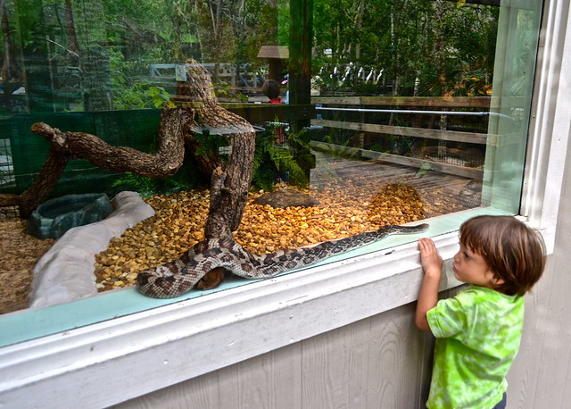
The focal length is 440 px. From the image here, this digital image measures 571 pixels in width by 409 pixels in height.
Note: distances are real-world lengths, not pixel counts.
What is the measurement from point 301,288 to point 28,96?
1.48m

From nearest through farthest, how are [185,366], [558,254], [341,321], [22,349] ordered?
1. [22,349]
2. [185,366]
3. [341,321]
4. [558,254]

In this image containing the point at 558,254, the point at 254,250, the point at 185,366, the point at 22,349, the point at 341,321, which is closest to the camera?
the point at 22,349

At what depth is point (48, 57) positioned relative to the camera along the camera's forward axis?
1961mm

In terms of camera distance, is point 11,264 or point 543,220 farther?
point 543,220

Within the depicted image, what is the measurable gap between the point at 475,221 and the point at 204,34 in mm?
1584

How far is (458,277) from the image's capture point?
151 centimetres

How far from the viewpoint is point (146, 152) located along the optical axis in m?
2.50

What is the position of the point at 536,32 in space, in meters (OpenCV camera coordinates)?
(1.02, -0.69, 1.79)

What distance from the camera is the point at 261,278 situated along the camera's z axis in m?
1.32

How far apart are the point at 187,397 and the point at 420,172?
6.66 ft

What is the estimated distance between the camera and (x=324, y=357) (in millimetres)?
1379

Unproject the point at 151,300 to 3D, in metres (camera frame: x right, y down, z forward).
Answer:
(-0.35, 0.25, 1.14)

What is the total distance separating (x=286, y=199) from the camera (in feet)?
8.77

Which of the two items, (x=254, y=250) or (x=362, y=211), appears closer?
(x=254, y=250)

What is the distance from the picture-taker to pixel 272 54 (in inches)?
107

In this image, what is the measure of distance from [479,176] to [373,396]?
1196 mm

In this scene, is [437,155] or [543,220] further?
[437,155]

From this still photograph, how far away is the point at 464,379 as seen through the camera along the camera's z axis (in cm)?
148

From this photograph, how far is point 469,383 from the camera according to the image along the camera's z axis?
148 centimetres

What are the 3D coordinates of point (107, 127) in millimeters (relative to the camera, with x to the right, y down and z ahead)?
(-950, -412, 2361)

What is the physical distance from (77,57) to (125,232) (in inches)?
33.0

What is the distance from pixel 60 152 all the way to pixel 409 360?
5.73 ft
